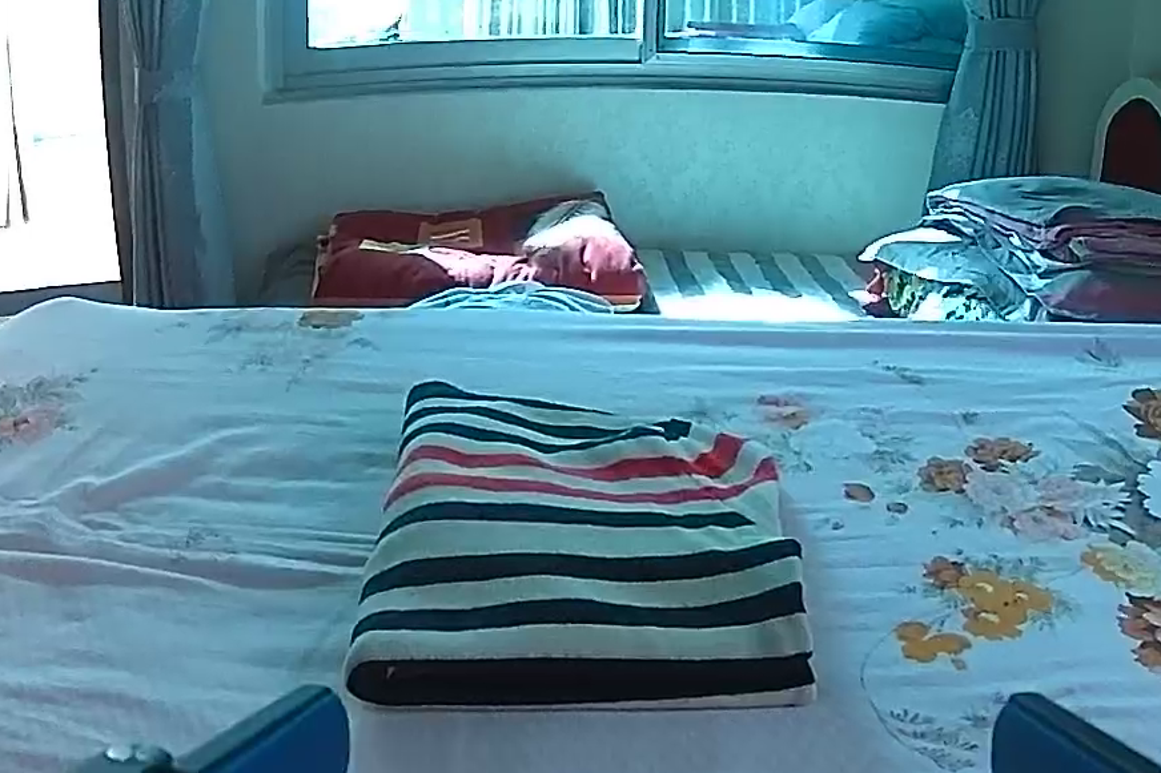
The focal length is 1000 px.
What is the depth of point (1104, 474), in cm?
72.3
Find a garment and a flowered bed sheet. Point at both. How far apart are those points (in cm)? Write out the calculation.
Garment: at (554, 554), depth: about 50.5 cm
Flowered bed sheet: at (117, 523), depth: about 56.4 cm
Gap in the image plane: about 29.5 cm
Depth gap = 56.4 - 50.5 = 5.9 cm
Total distance = sqrt(gap in the image plane^2 + depth gap^2) = sqrt(29.5^2 + 5.9^2) = 30.1 cm
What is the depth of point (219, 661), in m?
0.467
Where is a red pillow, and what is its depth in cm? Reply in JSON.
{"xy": [562, 241], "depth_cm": 191.7}
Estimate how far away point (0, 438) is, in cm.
63.2
